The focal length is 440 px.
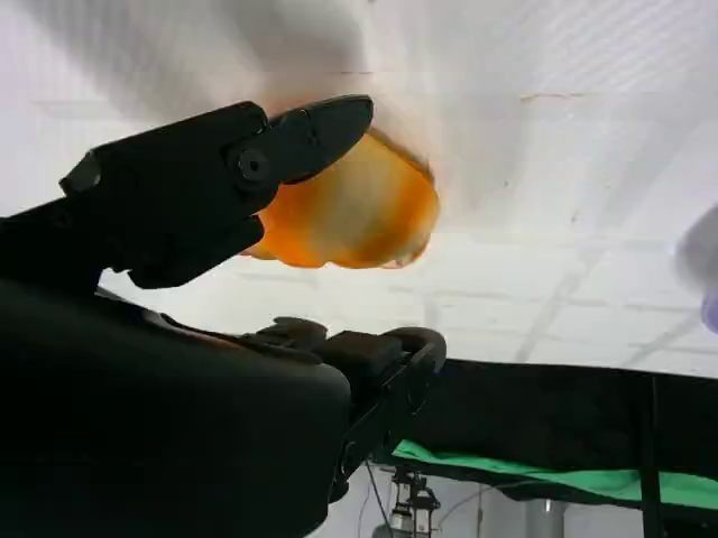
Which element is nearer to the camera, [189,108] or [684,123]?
[684,123]

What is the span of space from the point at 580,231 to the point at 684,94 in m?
0.086

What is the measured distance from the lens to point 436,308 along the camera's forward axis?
0.350m

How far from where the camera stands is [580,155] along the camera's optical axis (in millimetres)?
163

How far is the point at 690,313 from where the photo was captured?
0.908 feet

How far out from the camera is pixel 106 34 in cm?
15.3

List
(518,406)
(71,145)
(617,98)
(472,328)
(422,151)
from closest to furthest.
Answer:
(617,98) → (422,151) → (71,145) → (472,328) → (518,406)

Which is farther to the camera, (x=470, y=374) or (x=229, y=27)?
(x=470, y=374)

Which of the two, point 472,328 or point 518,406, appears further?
point 518,406

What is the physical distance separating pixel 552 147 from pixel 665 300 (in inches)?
6.59

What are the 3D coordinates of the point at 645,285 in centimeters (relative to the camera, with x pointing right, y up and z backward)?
(16.5, -0.7, -25.1)

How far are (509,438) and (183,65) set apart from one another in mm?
749

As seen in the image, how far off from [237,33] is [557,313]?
0.905 ft

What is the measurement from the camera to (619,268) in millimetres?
238

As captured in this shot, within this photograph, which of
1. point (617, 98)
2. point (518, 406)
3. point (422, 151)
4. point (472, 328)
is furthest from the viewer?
point (518, 406)

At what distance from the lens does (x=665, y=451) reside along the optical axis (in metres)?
0.659

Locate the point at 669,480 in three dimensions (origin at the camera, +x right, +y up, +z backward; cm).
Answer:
(47.3, -31.7, -66.4)

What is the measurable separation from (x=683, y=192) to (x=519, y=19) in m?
0.106

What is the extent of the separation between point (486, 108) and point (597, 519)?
1.725m

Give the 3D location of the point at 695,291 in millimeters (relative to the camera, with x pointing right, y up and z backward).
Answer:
(191, -11, -248)

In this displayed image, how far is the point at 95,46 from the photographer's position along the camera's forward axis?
160mm

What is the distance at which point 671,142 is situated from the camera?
0.492ft

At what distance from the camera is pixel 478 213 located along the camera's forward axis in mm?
212
